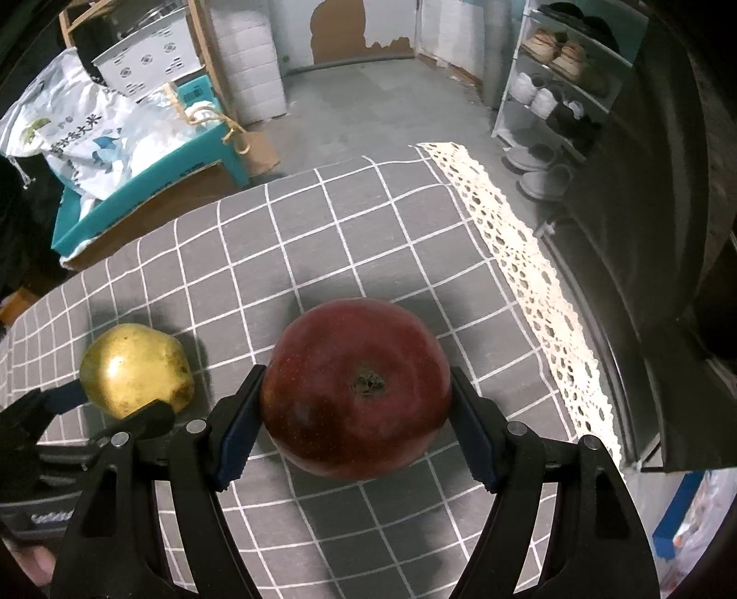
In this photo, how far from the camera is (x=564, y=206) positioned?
50.6 cm

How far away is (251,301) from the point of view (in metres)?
0.183

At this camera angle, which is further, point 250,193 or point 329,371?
point 250,193

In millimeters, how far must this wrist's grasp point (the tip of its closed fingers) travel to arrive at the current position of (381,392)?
48

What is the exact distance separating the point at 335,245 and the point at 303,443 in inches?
5.19

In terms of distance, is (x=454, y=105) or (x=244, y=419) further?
(x=454, y=105)

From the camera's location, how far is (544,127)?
0.738 meters

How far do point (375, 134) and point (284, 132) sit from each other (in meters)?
0.313

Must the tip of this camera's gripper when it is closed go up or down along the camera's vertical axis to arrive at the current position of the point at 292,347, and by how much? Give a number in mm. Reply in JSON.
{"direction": "up", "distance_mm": 20}

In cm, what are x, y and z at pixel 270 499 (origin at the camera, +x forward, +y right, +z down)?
(13.5, -5.2, 12.2)

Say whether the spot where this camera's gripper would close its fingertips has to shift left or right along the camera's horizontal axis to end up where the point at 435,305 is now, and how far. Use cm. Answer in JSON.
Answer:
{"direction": "right", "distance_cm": 4.7}

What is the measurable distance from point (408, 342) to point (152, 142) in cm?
45.3

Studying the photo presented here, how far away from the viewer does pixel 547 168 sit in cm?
66.2

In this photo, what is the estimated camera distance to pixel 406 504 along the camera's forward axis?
0.128 meters

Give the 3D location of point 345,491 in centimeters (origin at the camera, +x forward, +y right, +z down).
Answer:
(13.4, -0.6, 10.9)

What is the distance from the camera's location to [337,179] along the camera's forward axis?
189 mm

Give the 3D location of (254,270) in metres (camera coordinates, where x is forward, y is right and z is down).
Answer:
(0.186, -0.070, -0.019)

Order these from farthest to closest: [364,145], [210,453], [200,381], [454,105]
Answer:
[454,105] > [364,145] > [200,381] > [210,453]

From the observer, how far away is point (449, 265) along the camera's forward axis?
0.172 m

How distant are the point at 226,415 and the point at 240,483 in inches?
4.07

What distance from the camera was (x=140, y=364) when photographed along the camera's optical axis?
115 millimetres

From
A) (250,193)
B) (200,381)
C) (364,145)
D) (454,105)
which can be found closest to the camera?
(200,381)

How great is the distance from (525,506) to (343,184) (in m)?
0.198

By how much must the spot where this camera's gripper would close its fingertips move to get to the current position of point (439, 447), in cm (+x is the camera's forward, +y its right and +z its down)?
(1.0, 4.5, 4.7)

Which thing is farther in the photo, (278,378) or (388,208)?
(388,208)

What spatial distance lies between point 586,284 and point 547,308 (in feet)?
2.006

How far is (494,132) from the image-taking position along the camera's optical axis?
2.607 feet
